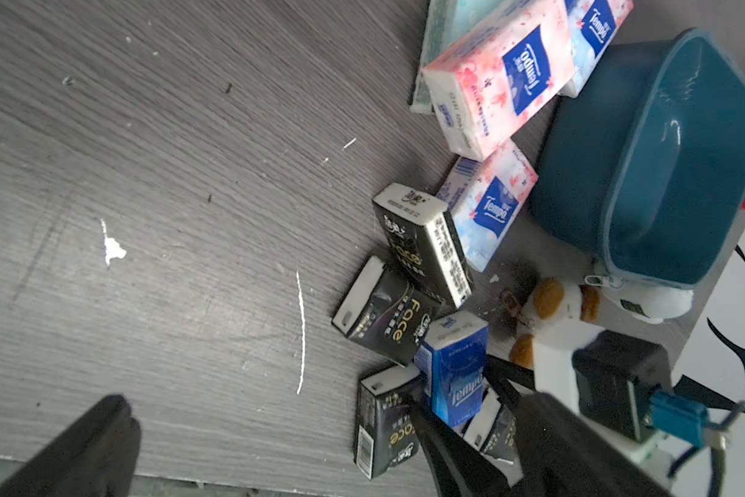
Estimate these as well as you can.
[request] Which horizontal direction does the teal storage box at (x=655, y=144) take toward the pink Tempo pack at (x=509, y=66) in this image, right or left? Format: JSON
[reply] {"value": "left"}
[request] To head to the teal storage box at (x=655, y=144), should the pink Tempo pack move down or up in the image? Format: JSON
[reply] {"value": "down"}
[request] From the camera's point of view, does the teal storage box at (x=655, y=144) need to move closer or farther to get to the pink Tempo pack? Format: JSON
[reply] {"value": "closer"}
